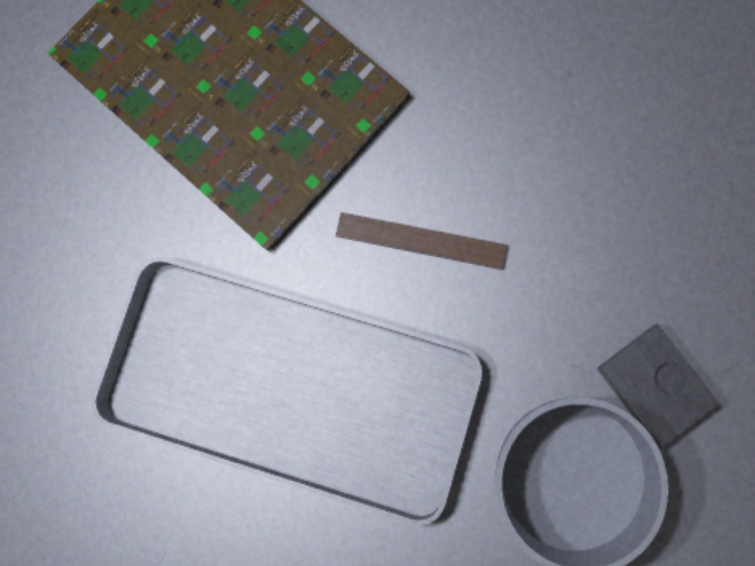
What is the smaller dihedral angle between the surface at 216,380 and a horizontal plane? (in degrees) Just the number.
0
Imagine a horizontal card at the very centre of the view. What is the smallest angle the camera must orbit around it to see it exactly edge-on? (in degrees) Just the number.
81
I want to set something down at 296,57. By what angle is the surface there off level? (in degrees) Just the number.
0
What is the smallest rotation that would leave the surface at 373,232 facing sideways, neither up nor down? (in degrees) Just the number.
89
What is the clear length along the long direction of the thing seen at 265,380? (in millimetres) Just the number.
257
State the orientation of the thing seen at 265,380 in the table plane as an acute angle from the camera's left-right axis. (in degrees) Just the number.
17
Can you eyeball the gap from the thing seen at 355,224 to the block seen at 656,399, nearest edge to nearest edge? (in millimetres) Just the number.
99
